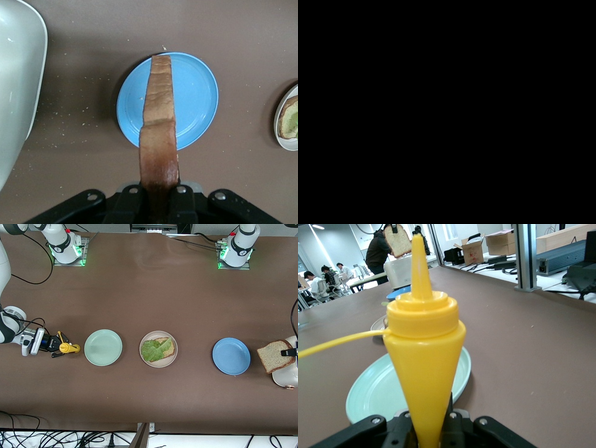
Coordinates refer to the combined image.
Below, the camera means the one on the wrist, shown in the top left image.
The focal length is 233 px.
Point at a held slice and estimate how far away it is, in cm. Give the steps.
Location: (158, 117)
Edges: (139, 141), (176, 138)
Apparent span = sqrt((176 - 139)^2 + (141 - 138)^2) = 37 px
Real span: about 2.0 cm
Distance from the camera = focal length * real span / apparent span = 233 * 2.0 / 37 = 12.6 cm
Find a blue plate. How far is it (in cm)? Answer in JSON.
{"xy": [193, 95], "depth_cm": 46.1}
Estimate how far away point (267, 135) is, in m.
0.592
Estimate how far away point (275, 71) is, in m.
0.540
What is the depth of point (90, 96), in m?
0.392
